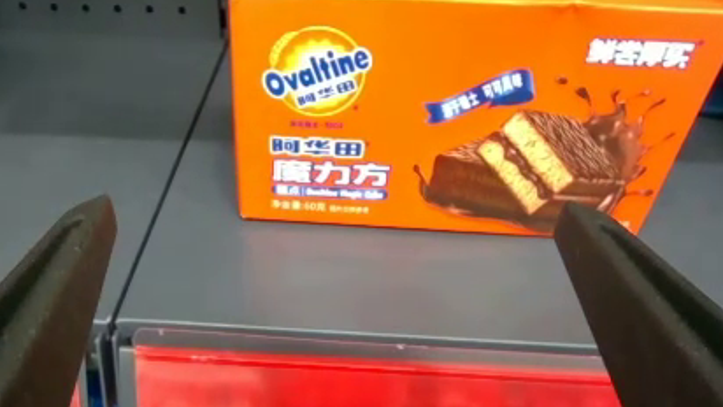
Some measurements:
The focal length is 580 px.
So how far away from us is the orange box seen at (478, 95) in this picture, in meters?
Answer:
About 0.245 m.
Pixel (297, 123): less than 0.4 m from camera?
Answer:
Yes.
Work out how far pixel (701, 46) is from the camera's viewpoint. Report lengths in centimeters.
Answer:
About 23.5 cm.
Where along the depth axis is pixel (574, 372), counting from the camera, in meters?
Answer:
About 0.223 m.
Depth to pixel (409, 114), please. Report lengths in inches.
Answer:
About 9.8 in.
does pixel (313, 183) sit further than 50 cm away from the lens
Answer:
No.
